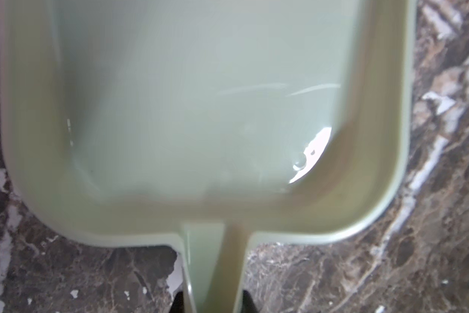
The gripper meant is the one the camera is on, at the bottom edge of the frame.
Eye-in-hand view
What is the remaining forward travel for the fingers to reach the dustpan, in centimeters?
3.2cm.
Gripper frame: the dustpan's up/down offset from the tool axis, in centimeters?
Up by 6.8cm.
